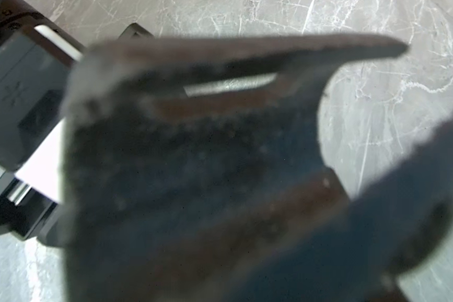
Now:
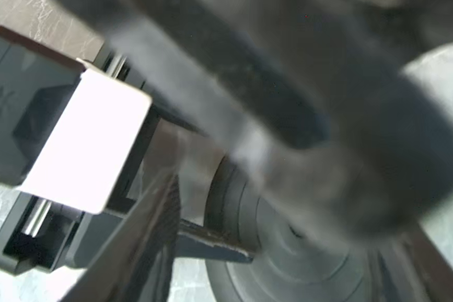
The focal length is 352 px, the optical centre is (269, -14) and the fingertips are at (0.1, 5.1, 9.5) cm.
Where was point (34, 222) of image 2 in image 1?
[19, 191]
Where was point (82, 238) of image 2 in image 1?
[57, 221]
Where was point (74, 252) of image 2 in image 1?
[47, 230]
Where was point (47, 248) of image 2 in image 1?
[25, 216]
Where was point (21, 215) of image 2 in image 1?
[9, 183]
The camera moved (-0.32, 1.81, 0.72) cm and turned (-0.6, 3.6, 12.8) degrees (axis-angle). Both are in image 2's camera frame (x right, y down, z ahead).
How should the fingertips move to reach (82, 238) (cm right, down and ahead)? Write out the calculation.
Match in image 1: (57, 221)
Lens distortion: small
Corrected for the turn = (57, 221) rotated by (0.6, -3.6, -12.8) degrees = (87, 269)
Shift in y = 269 − 238 = 31 px
Pixels from centre = 269 − (-14) = 283 px
Depth = (focal length × move down − pixels from centre × move ahead) ÷ shift = (352 × 1.81 − 283 × 0.72) ÷ 31 = (637.12 − 203.76) ÷ 31 = 433.36 ÷ 31 = 14.0 cm
Right of the camera ≈ -7.4 cm
Down from the camera ≈ 9.4 cm
From the fingertips = (right, down, depth) − fingertips = (-7.4, 9.4, 14.0) − (0.1, 5.1, 9.5) = (-7.5, 4.3, 4.5) cm
If I closed now, would that point be between the fingertips? no
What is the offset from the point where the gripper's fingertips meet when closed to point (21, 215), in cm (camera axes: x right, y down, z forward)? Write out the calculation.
Match in image 1: (9, 183)
Lens distortion: small, but non-square pixels can throw off triangulation
Depth by eye ≈ 14.3 cm
Right of the camera ≈ -10.1 cm
Down from the camera ≈ 8.7 cm
From the fingertips = (right, down, depth) − fingertips = (-10.1, 8.7, 14.3) − (0.1, 5.1, 9.5) = (-10.2, 3.6, 4.8) cm
If I closed now, would that point be between the fingertips? no
